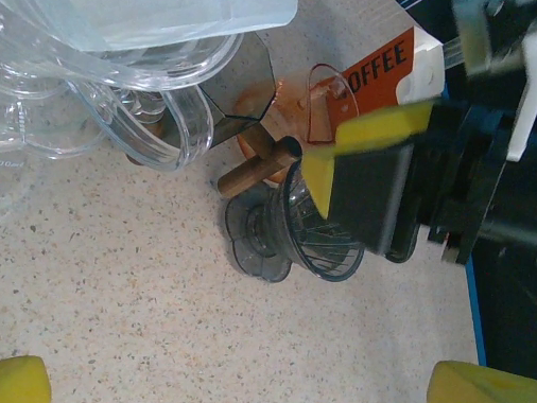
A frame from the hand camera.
If the gripper moved sideways into the orange dripper at 322,92, which side of the gripper, right or left, would lead into the contact, as the camera sees it? Return JSON. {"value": "right"}
Would the coffee filter at 168,7 take up more of the picture if it were relocated to the orange dripper at 322,92's position? Return JSON. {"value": "no"}
If this photo were mirrored left-to-right, would the coffee filter at 168,7 then appear to the right of the orange dripper at 322,92? Return JSON. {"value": "yes"}
From the middle of the image, which direction, left or right, should a sideways sweep go so that it reaches the border having never met the coffee filter at 168,7? Return JSON. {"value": "right"}
